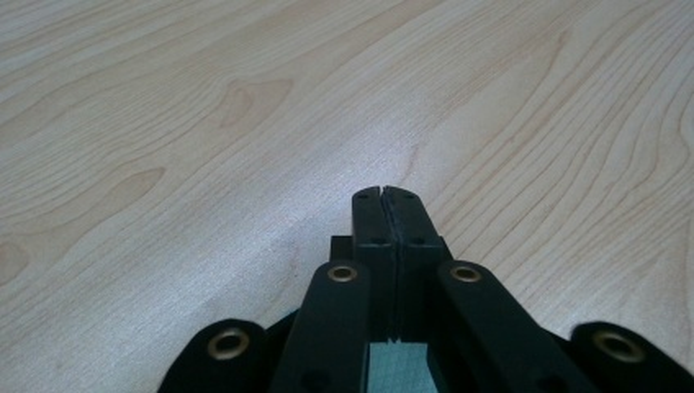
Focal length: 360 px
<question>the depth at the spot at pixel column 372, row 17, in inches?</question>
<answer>About 7.1 inches from the camera.</answer>
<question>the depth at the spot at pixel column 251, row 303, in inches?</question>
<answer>4.7 inches, roughly.</answer>
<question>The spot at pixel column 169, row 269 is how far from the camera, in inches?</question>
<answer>Looks like 4.8 inches.</answer>
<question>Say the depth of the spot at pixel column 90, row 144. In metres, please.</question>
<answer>Around 0.142 metres.</answer>
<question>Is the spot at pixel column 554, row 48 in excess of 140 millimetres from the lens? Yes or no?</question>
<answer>yes</answer>
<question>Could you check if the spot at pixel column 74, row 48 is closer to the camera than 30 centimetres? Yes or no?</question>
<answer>yes</answer>
